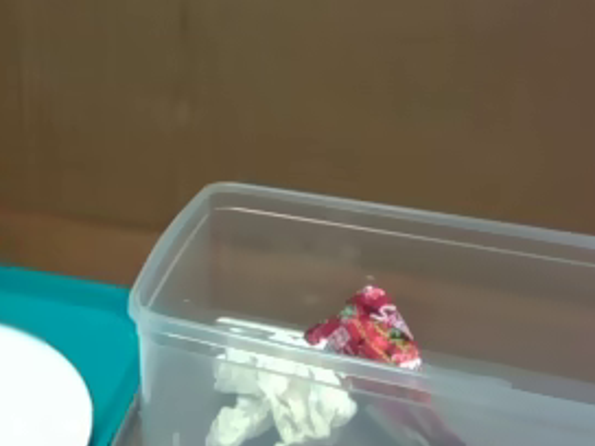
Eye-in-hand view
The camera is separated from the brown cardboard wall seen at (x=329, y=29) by 567 millimeters.
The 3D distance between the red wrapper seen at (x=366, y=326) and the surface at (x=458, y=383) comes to 144 millimeters.
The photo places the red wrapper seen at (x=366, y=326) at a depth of 441 millimeters.
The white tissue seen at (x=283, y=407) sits 316 millimeters from the camera.
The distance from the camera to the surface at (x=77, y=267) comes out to 555 millimeters.
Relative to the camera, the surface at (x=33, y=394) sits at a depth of 385 millimeters.
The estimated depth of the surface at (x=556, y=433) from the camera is 299 millimeters.
